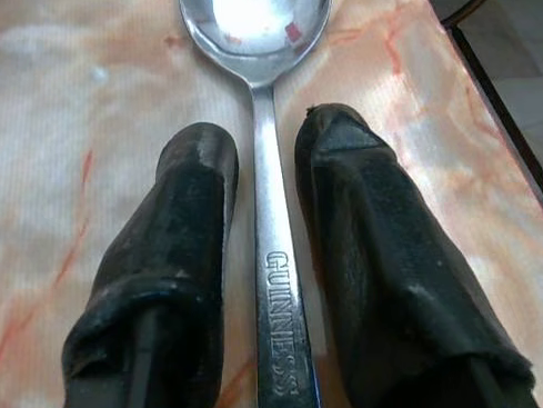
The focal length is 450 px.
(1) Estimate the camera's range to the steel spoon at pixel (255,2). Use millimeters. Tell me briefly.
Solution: The depth of the steel spoon at pixel (255,2) is 134 millimeters.
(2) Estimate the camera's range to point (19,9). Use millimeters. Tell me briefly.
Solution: The depth of point (19,9) is 142 millimeters.
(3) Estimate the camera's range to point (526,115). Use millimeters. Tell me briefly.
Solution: The depth of point (526,115) is 888 millimeters.
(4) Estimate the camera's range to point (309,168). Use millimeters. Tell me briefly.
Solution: The depth of point (309,168) is 96 millimeters.
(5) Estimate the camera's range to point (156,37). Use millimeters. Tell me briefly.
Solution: The depth of point (156,37) is 130 millimeters.
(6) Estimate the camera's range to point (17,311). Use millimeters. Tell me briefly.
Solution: The depth of point (17,311) is 97 millimeters.
